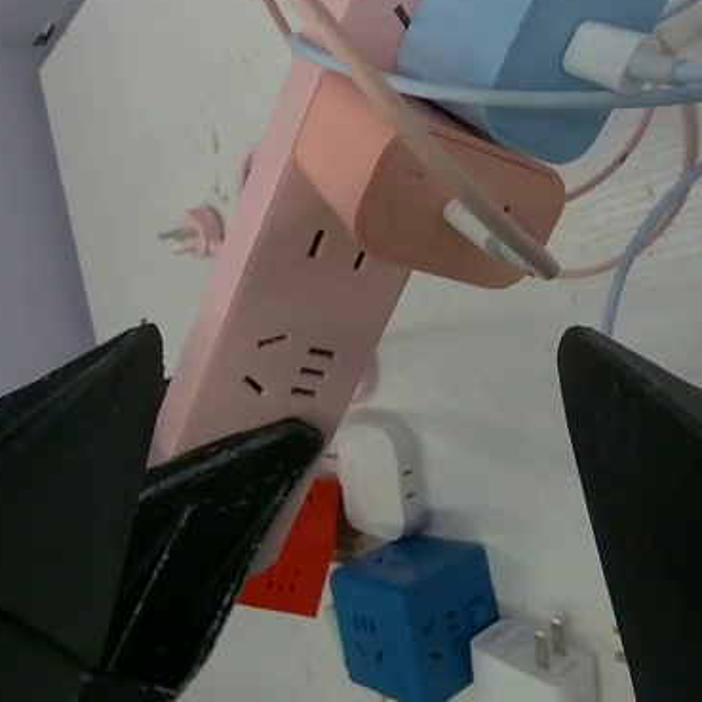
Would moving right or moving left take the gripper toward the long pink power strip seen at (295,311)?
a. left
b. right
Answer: a.
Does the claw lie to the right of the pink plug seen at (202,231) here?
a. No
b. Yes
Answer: b.
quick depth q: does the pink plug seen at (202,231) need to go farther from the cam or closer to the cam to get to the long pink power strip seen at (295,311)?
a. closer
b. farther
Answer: a.
